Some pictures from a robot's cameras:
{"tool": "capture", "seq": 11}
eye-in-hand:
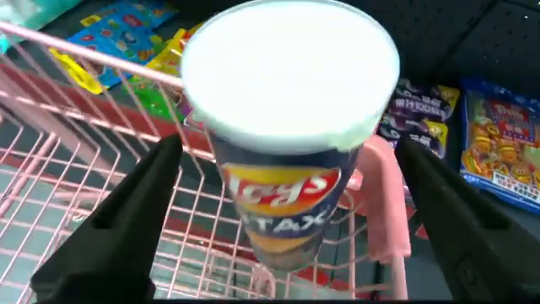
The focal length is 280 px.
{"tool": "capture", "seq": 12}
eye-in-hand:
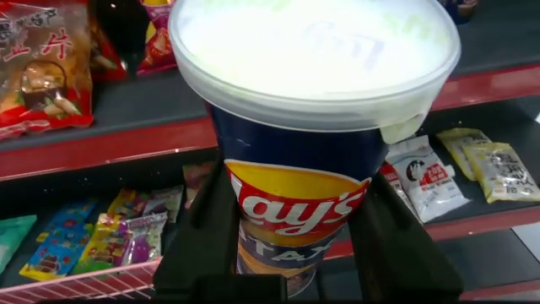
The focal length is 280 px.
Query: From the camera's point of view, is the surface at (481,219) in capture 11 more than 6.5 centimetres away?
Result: Yes
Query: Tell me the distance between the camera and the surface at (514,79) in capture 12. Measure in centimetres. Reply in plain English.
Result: It's 36.0 centimetres away.
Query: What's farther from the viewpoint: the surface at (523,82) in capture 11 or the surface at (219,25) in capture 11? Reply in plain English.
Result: Farther: the surface at (523,82) in capture 11
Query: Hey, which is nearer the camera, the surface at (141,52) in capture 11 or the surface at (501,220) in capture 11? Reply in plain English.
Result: The surface at (501,220) in capture 11, by the look of it.
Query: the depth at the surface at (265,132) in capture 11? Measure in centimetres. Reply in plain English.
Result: Around 7.3 centimetres.
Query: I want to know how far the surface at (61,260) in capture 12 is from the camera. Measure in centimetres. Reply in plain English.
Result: Depth: 72.8 centimetres.
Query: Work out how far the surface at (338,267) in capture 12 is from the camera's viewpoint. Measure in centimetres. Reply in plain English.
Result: 99.0 centimetres from the camera.
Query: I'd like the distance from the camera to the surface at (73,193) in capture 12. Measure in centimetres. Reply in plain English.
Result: Estimated at 83.4 centimetres.
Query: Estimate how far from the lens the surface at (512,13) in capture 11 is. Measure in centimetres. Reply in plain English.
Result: It's roughly 41.3 centimetres from the lens.
